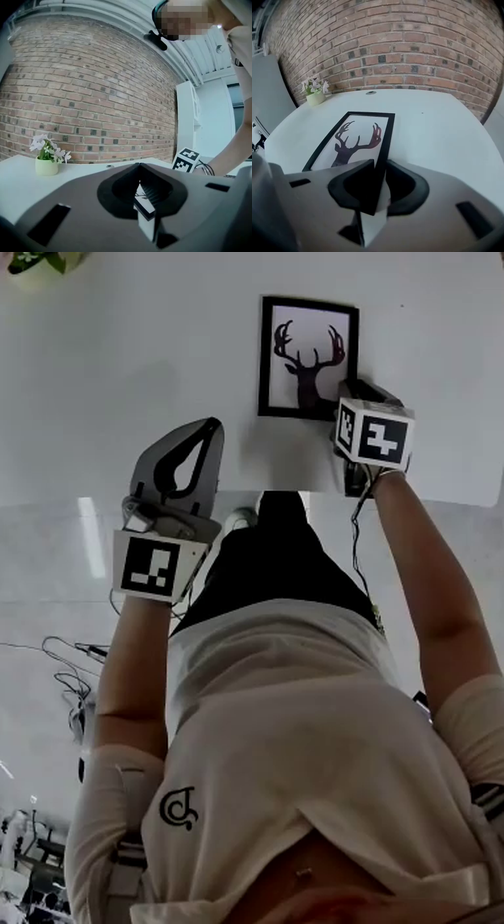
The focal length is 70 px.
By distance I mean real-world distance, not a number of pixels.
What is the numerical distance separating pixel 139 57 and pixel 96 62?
0.59 m

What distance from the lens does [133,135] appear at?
68.4 centimetres

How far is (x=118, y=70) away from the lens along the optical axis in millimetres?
637

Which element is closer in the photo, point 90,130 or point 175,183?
point 175,183

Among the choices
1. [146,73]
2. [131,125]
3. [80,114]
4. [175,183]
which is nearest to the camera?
[175,183]

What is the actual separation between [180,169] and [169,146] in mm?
941

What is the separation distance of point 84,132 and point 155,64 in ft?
4.38

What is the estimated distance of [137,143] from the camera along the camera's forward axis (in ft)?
2.30

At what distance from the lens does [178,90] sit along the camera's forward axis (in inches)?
39.78

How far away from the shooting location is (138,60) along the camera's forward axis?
0.76 m

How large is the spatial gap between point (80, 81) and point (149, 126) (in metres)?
0.76

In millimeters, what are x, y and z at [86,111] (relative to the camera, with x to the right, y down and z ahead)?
(-294, -108, 517)

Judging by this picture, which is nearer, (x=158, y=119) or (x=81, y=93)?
(x=81, y=93)

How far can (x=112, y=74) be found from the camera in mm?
612

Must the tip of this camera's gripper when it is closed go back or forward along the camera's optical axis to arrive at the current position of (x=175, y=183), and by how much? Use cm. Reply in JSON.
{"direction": "back", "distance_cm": 6.1}

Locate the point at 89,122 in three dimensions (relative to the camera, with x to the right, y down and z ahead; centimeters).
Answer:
(-26.4, -2.3, 52.7)

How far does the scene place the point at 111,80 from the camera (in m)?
0.60

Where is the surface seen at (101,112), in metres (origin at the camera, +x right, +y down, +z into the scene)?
(-0.190, -0.100, 0.568)

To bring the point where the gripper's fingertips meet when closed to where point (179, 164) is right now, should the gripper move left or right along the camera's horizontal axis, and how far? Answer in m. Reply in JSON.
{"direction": "right", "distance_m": 0.127}

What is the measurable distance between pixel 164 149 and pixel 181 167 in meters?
0.83

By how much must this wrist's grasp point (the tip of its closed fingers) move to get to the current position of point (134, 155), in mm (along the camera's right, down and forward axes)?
(52, 228, 572)

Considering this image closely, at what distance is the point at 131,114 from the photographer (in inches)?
27.04

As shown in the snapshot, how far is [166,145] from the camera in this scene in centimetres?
91.6

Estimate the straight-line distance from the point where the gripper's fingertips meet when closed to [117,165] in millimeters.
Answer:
472

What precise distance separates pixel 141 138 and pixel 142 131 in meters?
0.07

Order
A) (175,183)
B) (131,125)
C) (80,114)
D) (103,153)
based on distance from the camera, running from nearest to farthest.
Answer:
(175,183), (80,114), (103,153), (131,125)

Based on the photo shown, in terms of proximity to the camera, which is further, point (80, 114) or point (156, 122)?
point (156, 122)
